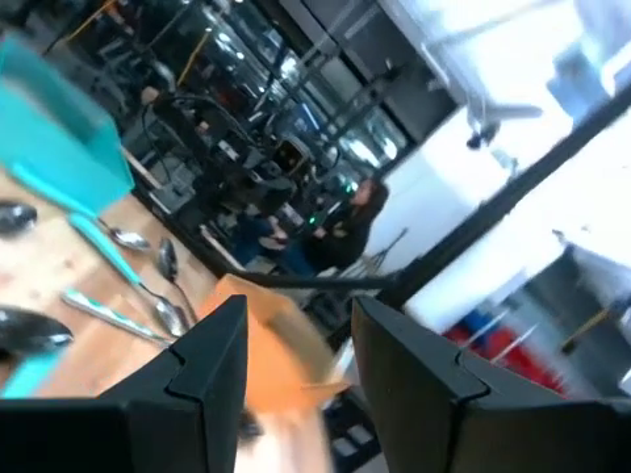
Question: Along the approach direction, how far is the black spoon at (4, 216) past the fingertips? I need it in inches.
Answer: approx. 10.5 inches

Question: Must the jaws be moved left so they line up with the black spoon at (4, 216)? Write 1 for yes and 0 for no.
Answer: 1

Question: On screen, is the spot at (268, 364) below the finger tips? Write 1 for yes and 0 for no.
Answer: 1

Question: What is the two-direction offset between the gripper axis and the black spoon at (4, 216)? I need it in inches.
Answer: left 9.6 inches, then down 2.1 inches

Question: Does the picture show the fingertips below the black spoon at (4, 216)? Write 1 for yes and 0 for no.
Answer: 1

